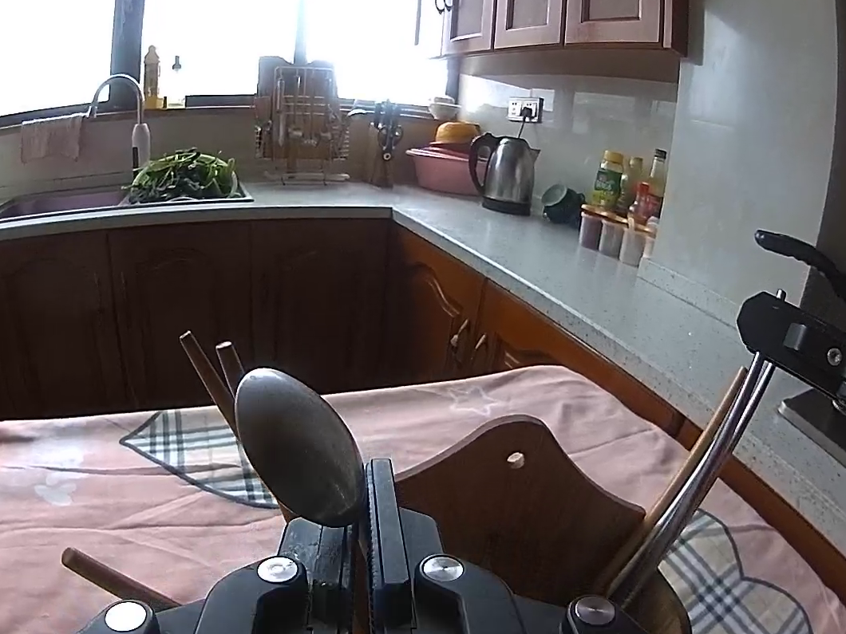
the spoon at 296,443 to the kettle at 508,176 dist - 1377 mm.
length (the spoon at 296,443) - 35 mm.
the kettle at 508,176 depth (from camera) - 1287 mm.
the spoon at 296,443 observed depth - 86 mm.
